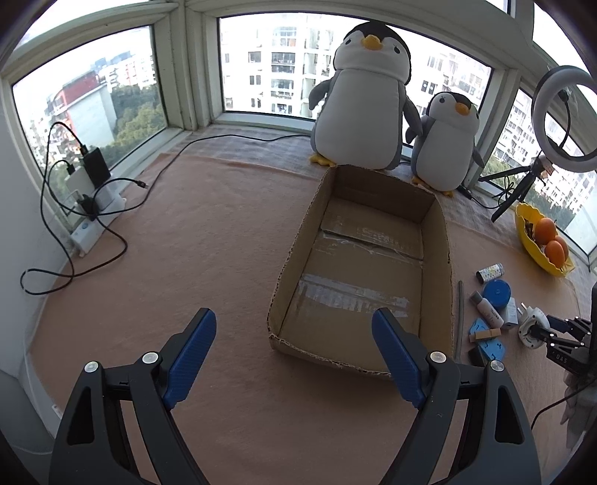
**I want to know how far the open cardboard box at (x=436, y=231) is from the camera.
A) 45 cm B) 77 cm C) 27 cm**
C)

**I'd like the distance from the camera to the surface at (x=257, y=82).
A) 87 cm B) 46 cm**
B)

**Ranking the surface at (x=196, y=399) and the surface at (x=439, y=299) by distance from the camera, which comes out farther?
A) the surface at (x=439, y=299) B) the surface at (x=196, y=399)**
A)

